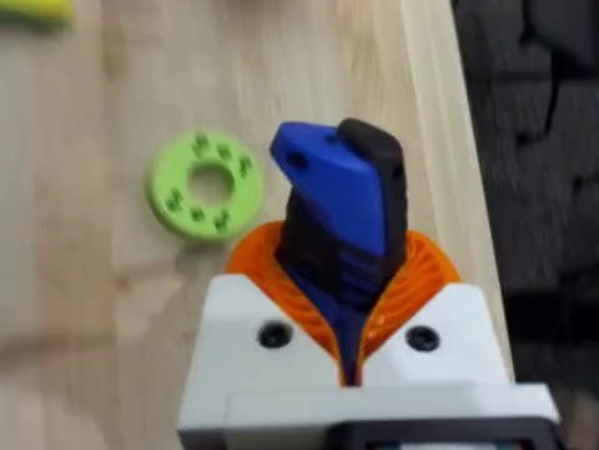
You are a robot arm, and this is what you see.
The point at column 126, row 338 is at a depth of 333 millimeters.
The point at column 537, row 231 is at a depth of 2083 millimeters.
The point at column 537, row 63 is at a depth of 2296 millimeters.
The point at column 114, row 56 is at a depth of 361 millimeters.
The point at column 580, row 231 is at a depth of 2228 millimeters.
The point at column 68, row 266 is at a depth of 323 millimeters.
